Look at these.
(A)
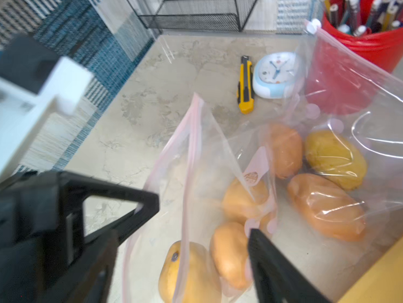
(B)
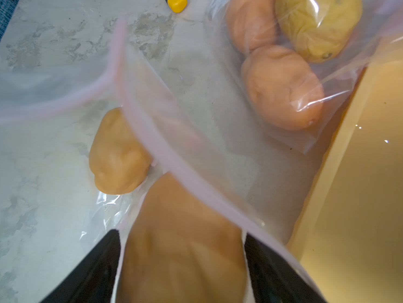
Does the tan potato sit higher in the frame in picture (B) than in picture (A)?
yes

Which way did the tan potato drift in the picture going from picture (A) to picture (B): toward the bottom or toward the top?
toward the top

